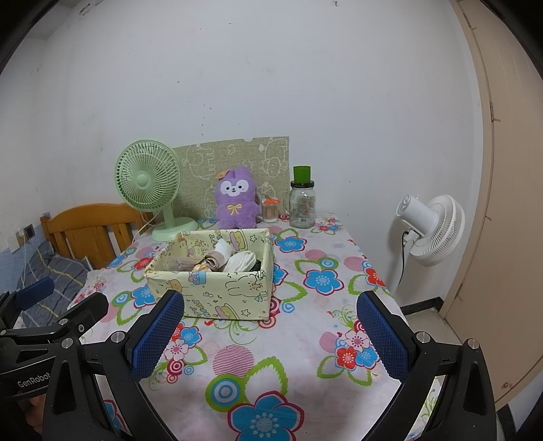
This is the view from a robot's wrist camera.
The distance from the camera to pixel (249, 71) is 22.2 inches.
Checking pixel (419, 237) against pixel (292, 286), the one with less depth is pixel (292, 286).
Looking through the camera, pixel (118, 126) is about 23.9 inches away.
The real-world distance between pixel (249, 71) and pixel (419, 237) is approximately 33.9 inches.
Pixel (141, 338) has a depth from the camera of 2.5 inches.
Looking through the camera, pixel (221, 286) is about 11.1 inches away.
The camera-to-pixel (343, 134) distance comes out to 26.0 inches.
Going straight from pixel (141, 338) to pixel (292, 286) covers 13.8 inches.
